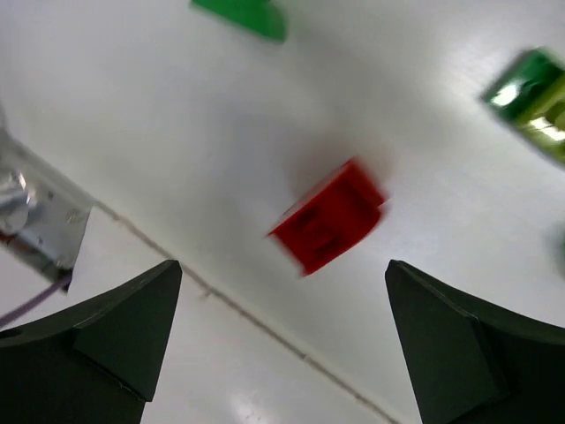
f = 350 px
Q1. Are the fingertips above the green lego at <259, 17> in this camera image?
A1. No.

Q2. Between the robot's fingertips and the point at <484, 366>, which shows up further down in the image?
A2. In the image, the point at <484, 366> appears further down.

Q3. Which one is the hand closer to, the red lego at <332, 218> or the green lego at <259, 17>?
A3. The closer one is the red lego.

